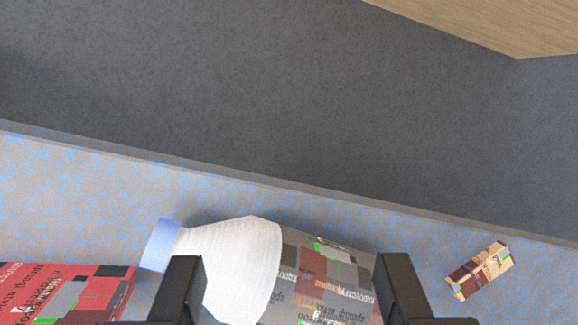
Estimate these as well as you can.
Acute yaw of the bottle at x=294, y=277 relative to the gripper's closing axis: 24°
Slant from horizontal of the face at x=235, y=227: 82°
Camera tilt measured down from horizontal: 72°
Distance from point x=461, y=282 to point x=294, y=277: 6.8 in
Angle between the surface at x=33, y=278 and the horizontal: 90°
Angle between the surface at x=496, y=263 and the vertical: 90°
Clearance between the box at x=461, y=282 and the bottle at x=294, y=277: 2.5 in
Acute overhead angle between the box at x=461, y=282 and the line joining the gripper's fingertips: 34°
